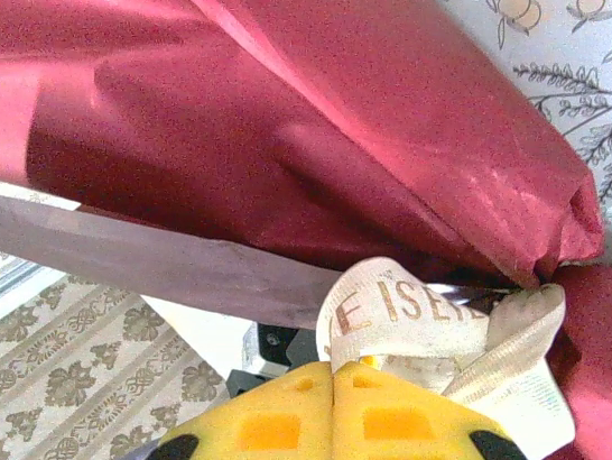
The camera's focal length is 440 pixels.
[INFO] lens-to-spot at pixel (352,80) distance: 0.096 metres
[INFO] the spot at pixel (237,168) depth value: 0.128 metres
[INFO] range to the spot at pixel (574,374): 0.118 metres
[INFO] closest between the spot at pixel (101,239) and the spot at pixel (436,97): the spot at pixel (436,97)
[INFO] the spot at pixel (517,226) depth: 0.108 metres
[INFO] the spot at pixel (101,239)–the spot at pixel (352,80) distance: 0.078 metres
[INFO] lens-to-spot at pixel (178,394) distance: 0.726 metres
